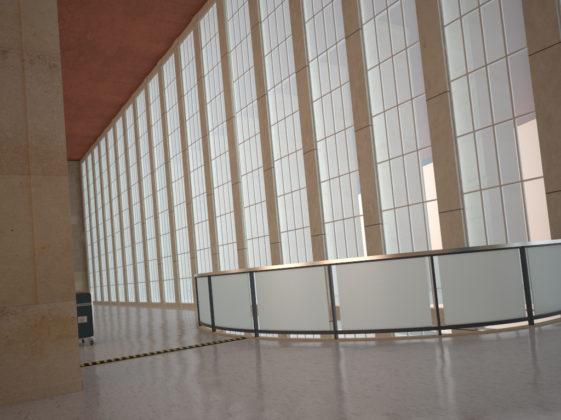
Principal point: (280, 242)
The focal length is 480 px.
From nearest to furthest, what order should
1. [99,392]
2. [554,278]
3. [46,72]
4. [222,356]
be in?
[99,392] → [46,72] → [222,356] → [554,278]

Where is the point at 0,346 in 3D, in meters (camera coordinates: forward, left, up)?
(7.30, 4.21, -1.59)

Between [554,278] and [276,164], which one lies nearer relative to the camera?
[554,278]

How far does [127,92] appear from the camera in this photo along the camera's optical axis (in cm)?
3974

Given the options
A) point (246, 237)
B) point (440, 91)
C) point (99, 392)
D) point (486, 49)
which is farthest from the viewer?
point (246, 237)

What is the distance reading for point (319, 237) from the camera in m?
19.7

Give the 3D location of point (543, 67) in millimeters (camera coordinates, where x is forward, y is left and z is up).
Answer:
(11880, -6437, 4276)

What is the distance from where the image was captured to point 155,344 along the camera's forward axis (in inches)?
503

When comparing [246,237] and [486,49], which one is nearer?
[486,49]

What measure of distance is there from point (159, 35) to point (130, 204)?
15.8 m

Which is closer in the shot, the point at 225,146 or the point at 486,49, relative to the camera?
the point at 486,49

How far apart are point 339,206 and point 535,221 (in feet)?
25.5

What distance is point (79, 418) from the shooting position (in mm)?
6151

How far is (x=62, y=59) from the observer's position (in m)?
33.2

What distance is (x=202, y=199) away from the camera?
29.6 m

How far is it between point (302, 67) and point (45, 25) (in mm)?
13565

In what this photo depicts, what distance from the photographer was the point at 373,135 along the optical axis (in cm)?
1704

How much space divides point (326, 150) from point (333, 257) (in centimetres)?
431

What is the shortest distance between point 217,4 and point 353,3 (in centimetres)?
1169

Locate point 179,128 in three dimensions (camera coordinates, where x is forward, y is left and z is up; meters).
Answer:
(31.85, 6.60, 7.47)

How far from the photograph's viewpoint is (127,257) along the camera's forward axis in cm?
4409

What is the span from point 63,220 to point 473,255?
7.82 metres

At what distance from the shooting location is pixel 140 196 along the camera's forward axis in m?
39.7
